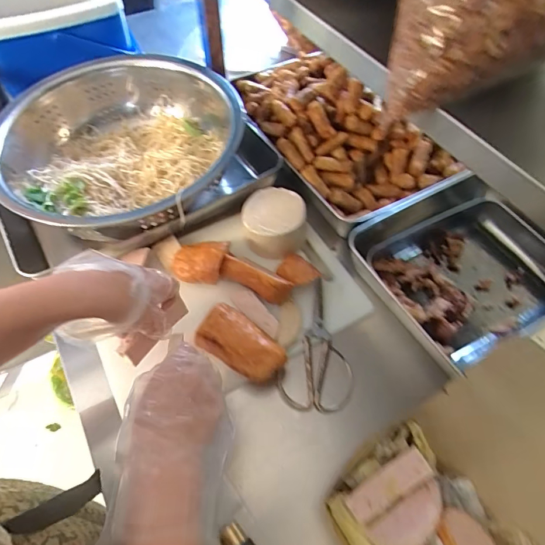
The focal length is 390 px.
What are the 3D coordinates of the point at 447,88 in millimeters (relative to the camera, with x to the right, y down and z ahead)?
(134, -141, 298)

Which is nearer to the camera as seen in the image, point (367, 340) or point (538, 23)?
point (538, 23)

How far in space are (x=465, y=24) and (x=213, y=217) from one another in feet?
1.41

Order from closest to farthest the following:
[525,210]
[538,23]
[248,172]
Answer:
[538,23]
[525,210]
[248,172]

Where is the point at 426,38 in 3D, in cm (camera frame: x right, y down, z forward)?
(11.2, -17.1, 28.5)

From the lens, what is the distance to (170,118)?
2.309 ft

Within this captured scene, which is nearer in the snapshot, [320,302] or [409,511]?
[409,511]

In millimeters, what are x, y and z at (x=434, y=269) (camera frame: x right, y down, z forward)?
(236, -5, 566)

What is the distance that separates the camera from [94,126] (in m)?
0.70

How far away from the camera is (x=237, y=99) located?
0.63m

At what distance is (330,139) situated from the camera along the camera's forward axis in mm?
614

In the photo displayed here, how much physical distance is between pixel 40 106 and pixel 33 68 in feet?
0.40

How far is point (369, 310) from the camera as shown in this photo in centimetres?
54.5

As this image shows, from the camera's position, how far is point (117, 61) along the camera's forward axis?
665 mm

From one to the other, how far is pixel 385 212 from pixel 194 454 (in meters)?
0.40

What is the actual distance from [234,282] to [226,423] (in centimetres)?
21.3

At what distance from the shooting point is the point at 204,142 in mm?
677

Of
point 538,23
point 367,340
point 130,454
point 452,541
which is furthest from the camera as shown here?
point 367,340

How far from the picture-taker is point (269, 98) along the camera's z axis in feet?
2.09

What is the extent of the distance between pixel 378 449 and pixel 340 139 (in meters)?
0.45

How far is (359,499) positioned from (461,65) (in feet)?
1.30

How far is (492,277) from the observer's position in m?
0.58
